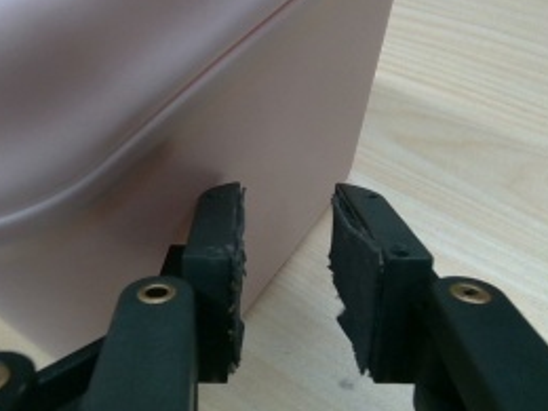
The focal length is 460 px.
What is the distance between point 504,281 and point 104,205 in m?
0.179

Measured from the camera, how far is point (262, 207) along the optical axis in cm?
13.3

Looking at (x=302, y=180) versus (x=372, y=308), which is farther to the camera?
(x=302, y=180)

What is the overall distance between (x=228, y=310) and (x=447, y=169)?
0.184m

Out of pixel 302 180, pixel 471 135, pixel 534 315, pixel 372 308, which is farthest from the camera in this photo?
pixel 471 135

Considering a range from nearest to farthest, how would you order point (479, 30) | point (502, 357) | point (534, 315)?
point (502, 357) → point (534, 315) → point (479, 30)

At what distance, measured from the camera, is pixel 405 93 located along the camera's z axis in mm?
263

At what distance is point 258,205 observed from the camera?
12.8 centimetres

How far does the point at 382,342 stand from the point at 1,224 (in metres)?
0.063

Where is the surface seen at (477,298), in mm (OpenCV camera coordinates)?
(30, 14, 71)

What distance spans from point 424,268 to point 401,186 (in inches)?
6.04

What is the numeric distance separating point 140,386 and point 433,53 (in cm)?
28.3

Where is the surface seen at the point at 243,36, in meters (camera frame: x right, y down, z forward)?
(-0.005, -0.027, 0.072)

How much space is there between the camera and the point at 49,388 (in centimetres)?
6.1

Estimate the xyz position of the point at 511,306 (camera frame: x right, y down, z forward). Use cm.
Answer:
(3.4, 1.5, 6.9)

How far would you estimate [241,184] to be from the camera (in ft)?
0.329

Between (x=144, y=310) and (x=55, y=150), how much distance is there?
1.06 inches

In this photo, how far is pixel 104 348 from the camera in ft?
0.189

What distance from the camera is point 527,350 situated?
6.0 centimetres

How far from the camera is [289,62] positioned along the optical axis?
9.2 cm

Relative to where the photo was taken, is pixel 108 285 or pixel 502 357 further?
pixel 108 285

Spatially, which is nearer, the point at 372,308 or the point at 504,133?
the point at 372,308

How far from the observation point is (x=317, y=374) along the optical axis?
17.1 centimetres
